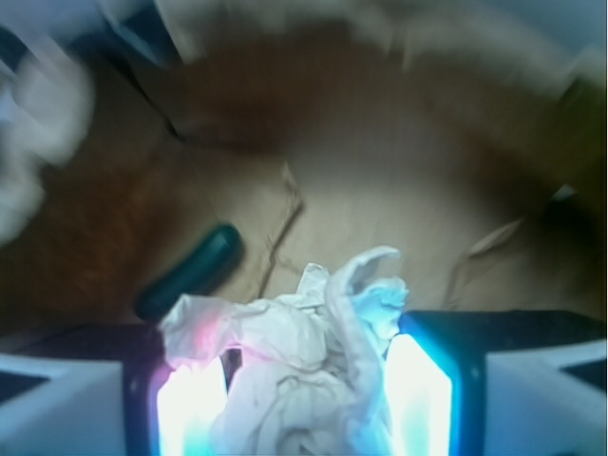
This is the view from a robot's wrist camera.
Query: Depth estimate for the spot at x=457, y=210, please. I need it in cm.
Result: 17.8cm
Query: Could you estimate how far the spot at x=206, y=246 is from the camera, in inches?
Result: 6.7in
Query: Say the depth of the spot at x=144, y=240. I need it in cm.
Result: 19.3cm
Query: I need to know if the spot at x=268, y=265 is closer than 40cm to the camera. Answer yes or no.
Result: yes
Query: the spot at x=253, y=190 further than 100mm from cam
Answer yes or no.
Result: yes
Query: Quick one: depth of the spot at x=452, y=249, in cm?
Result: 17.3cm
